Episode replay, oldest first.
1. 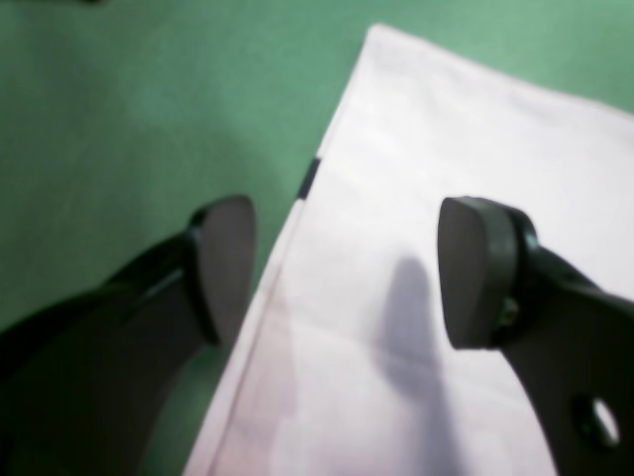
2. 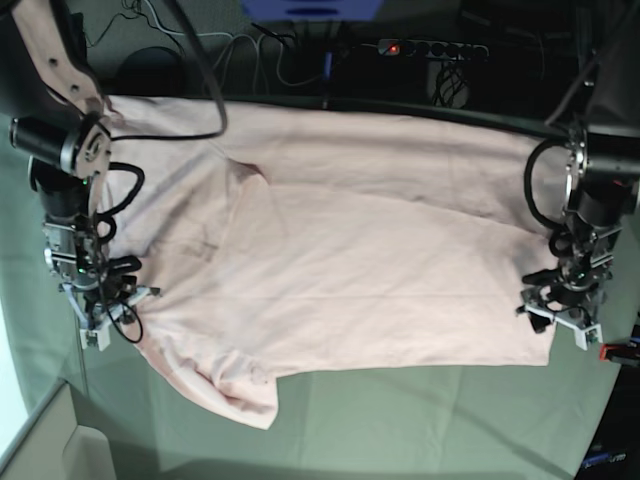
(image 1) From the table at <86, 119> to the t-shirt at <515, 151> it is 19.1 centimeters.
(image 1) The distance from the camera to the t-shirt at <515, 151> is 15.0 centimeters.
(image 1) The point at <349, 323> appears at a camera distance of 13.7 centimeters.
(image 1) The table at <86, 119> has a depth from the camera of 17.0 centimeters.
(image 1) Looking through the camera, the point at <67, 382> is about 5.8 centimeters away.
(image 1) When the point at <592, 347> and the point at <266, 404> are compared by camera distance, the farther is the point at <266, 404>.
